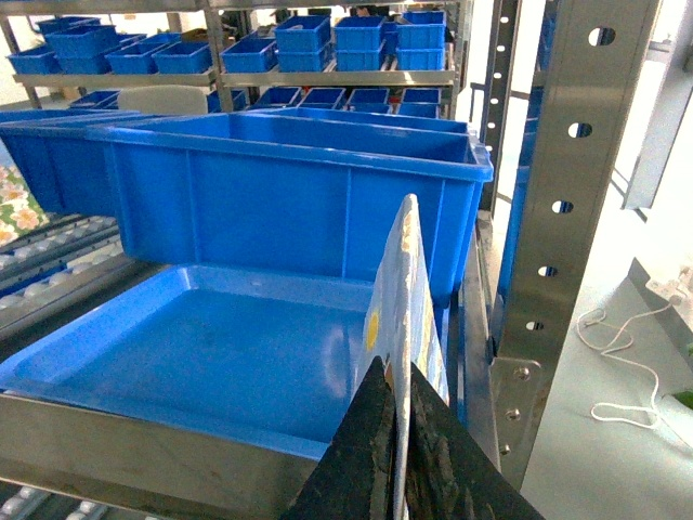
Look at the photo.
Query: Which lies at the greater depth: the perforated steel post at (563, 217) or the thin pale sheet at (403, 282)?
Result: The perforated steel post
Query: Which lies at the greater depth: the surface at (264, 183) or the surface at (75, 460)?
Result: The surface at (264, 183)
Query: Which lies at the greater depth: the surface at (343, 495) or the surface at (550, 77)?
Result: The surface at (550, 77)
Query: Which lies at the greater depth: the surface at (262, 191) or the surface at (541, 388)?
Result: The surface at (262, 191)
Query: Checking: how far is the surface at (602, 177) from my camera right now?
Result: About 27.2 cm
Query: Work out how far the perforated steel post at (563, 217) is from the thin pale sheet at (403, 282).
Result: About 22.6 cm
